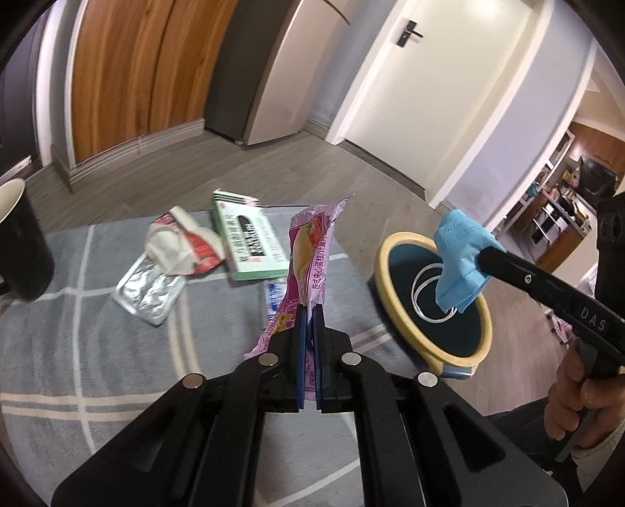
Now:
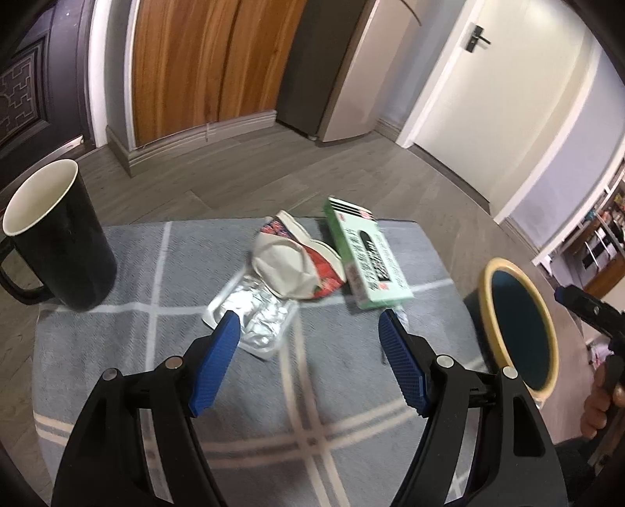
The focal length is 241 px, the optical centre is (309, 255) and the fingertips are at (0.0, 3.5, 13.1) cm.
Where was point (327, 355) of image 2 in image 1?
[209, 322]
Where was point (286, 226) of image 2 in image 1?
[176, 217]
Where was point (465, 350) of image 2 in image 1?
[359, 319]
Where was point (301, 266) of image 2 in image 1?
[178, 246]
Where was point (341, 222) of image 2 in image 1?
[221, 209]
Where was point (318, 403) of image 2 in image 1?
[200, 362]
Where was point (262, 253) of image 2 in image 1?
[151, 239]
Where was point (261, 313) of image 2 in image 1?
[152, 288]
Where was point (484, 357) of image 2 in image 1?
[386, 326]
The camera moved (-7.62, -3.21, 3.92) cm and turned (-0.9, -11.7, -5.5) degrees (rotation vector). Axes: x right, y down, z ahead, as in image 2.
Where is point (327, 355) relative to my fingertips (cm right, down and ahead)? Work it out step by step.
Match in image 1: (209, 322)
Lens distortion: too large to triangulate
Depth ≈ 19.9 cm
Right of the camera ≈ 1.6 cm
Down from the camera ≈ 8.7 cm
From the fingertips = (right, down, depth) - fingertips = (1.6, 8.7, 19.9) - (0.0, 3.5, 13.1) = (1.6, 5.2, 6.8) cm
Between the fingers? no
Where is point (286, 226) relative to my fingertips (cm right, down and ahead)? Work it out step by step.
Match in image 1: (176, 217)
Lens distortion: too large to triangulate
Depth ≈ 24.3 cm
Right of the camera = (x - centre x) * depth / focal length = (286 - 309) * 24.3 / 241 = -2.3 cm
Down from the camera = (y - centre y) * depth / focal length = (226 - 255) * 24.3 / 241 = -2.9 cm
From the fingertips = (right, down, depth) - fingertips = (-2.3, -2.9, 24.3) - (0.0, 3.5, 13.1) = (-2.3, -6.4, 11.2) cm
Between the fingers? no
